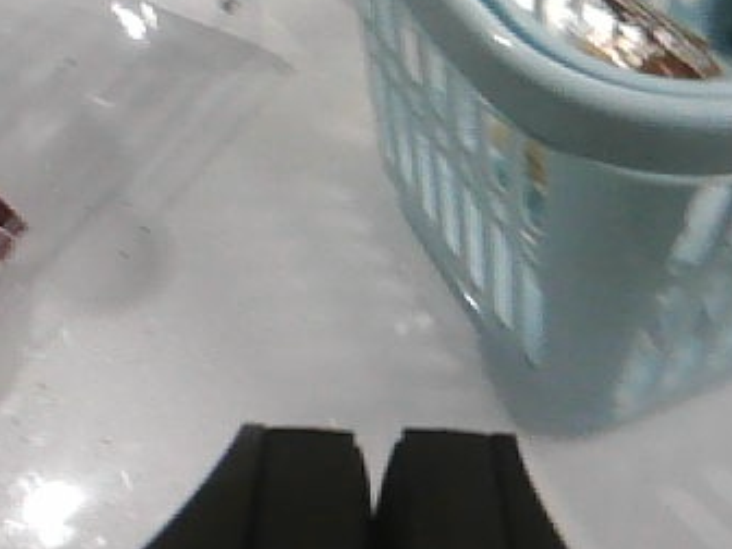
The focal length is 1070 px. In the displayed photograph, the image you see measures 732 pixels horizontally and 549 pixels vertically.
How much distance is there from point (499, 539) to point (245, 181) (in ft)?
1.319

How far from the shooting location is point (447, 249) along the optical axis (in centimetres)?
42.2

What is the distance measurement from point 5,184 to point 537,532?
17.04 inches

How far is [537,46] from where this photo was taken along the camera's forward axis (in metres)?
0.253

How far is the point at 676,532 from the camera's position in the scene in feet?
1.228

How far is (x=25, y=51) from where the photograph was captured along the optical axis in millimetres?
546

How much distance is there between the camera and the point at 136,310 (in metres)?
0.439

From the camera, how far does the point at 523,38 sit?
0.256 m

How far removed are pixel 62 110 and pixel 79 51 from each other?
0.045 m

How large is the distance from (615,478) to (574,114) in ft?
0.615

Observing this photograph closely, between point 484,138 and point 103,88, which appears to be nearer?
point 484,138

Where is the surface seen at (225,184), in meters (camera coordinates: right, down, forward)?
(-0.064, -0.041, 0.484)

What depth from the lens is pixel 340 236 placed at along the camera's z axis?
463 millimetres

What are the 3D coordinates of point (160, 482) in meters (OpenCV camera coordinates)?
(-0.074, 0.075, 0.389)

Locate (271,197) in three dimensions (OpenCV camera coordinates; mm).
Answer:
(-43, -35, 479)

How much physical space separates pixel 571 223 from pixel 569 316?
1.82 inches

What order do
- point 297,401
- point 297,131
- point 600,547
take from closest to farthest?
point 600,547, point 297,401, point 297,131

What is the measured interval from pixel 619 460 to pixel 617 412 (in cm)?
1.8

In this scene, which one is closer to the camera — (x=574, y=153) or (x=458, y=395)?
(x=574, y=153)

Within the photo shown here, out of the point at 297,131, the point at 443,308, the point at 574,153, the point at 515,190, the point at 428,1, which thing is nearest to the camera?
the point at 574,153

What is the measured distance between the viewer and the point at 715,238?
0.309 m

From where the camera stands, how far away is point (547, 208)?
12.12 inches

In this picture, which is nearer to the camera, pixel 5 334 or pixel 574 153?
pixel 574 153
